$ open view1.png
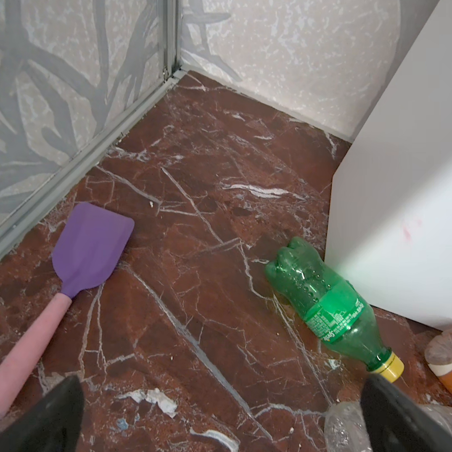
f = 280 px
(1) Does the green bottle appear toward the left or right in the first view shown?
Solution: right
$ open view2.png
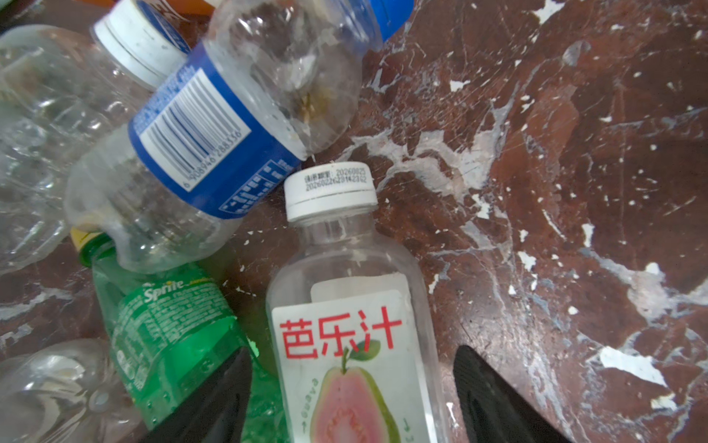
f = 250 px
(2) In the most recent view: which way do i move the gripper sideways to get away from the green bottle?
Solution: right
